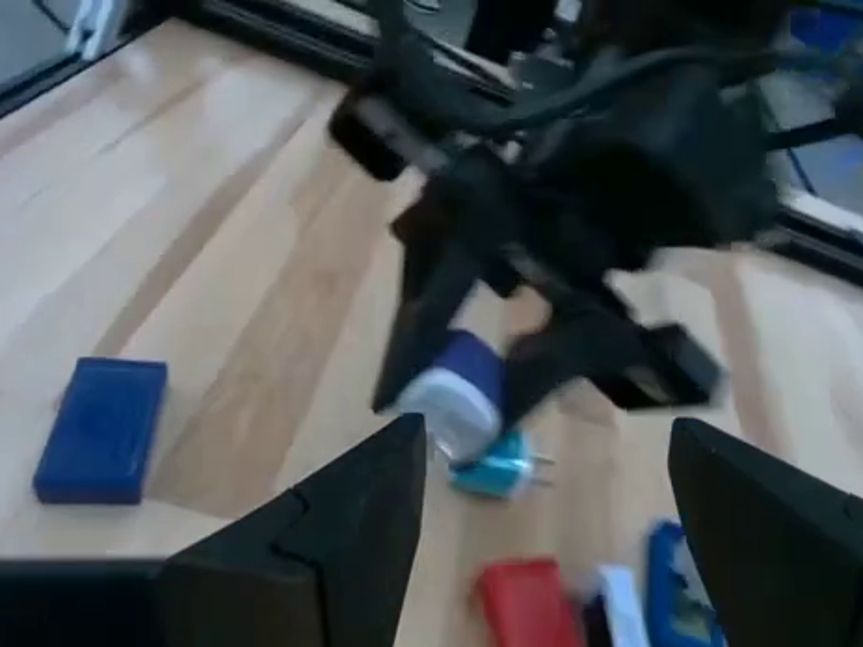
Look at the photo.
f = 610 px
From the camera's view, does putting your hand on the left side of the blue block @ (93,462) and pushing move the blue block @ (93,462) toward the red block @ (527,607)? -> Yes
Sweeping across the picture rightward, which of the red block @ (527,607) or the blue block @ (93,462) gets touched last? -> The red block
